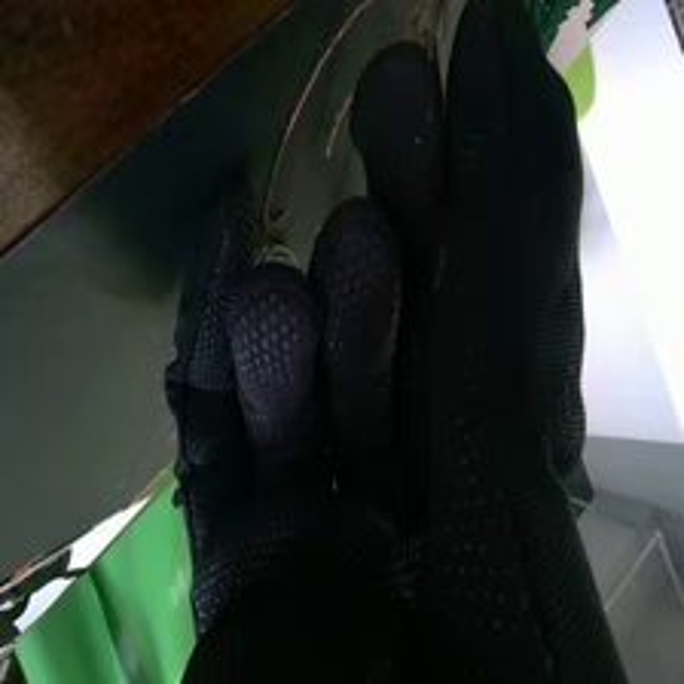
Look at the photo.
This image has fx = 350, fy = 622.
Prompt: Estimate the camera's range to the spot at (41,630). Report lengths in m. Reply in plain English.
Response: I'd estimate 1.20 meters.

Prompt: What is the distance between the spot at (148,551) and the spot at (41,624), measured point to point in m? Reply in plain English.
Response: Roughly 0.36 meters.

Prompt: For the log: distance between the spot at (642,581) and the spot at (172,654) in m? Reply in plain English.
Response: roughly 4.28 meters

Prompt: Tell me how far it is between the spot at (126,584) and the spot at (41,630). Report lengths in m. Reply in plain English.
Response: That's roughly 0.27 meters.

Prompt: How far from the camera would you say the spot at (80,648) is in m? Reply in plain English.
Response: About 1.23 meters from the camera.

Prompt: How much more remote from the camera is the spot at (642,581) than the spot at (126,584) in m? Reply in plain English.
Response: It's 2.17 meters farther away.

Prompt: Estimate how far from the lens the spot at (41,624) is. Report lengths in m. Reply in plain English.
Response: Close to 1.20 meters.

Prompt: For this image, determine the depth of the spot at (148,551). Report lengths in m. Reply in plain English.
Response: About 1.28 meters.

